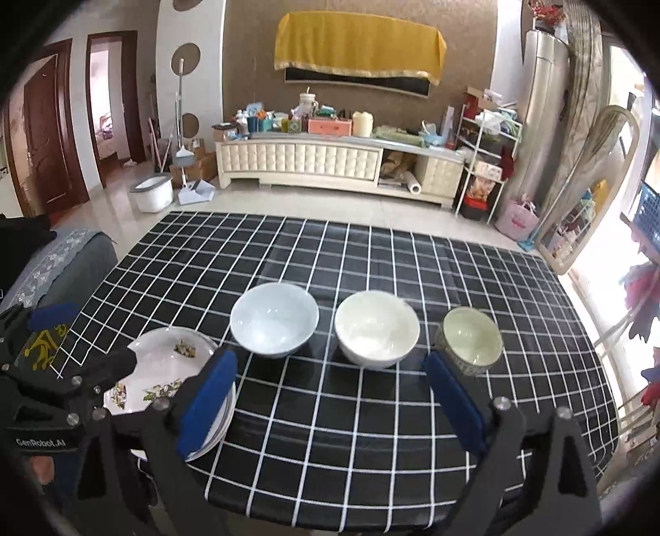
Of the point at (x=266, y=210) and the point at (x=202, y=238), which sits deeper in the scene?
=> The point at (x=266, y=210).
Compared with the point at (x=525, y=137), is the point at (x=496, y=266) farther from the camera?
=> No.
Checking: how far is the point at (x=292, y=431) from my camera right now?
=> 24.3cm.
